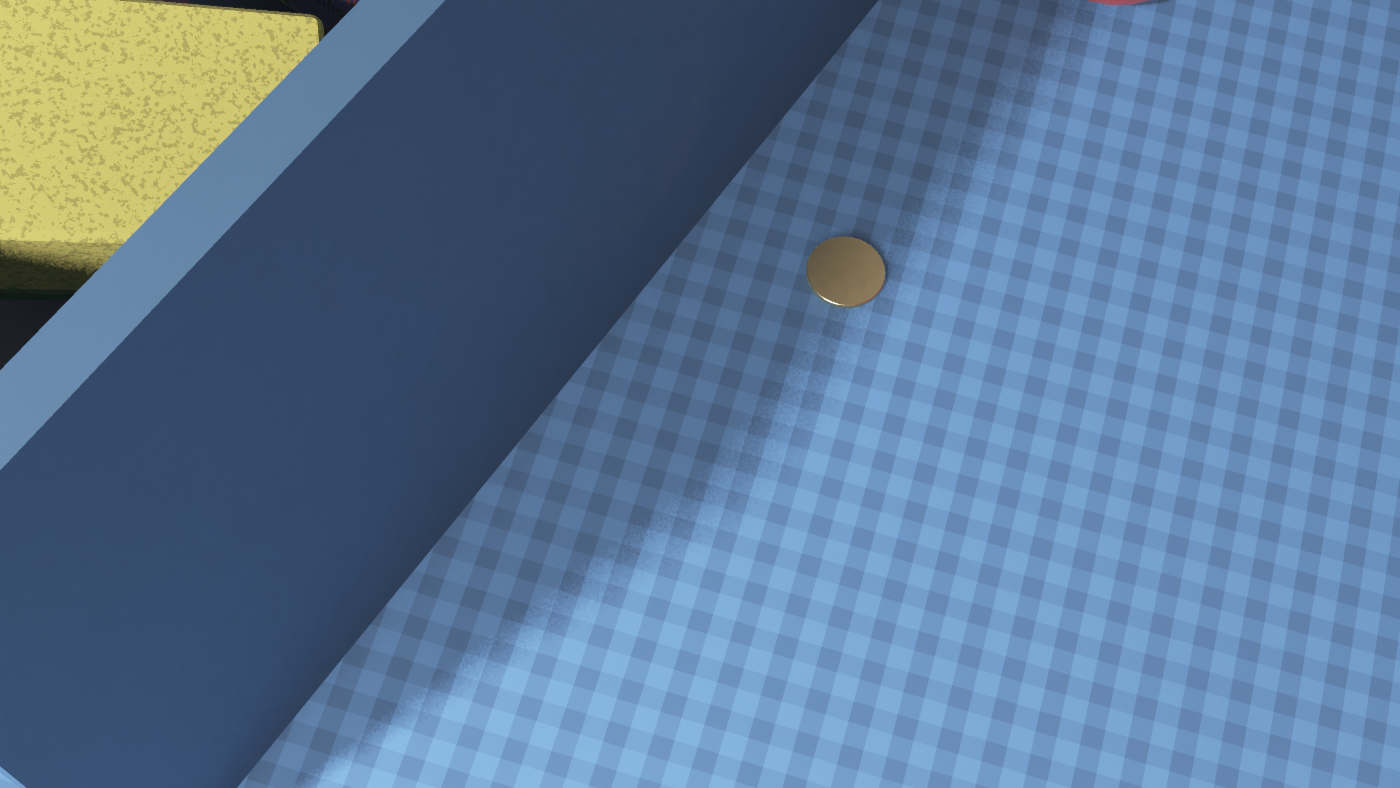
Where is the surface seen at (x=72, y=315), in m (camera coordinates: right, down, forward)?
(-0.108, -0.014, 0.321)

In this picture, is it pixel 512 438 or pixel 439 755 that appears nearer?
pixel 439 755

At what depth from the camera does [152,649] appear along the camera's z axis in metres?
0.404

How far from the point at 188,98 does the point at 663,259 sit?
6.86 inches

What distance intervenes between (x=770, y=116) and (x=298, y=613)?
22.6cm

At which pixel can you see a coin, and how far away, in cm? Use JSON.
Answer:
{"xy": [845, 272], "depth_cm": 58.0}

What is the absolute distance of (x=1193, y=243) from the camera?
23.33 inches

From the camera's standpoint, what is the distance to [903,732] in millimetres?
521

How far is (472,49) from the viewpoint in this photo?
375 millimetres

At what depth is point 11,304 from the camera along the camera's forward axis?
0.563 meters

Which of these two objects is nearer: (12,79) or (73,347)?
(73,347)

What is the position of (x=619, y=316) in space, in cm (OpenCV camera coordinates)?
(-2.5, -2.4, 57.2)

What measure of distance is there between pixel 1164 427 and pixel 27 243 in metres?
0.329

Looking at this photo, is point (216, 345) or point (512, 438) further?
point (512, 438)

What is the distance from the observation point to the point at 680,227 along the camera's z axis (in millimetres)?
575

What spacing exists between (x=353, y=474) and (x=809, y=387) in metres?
0.166

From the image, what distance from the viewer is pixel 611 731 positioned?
51.8cm

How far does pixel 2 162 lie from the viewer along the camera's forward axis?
16.72 inches
